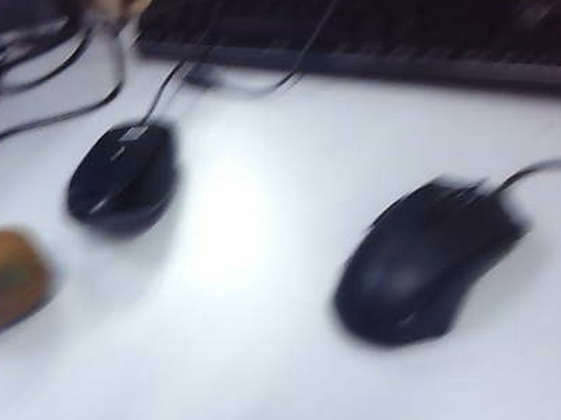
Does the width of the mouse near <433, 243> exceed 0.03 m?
Yes.
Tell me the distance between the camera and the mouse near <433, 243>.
0.325 m.
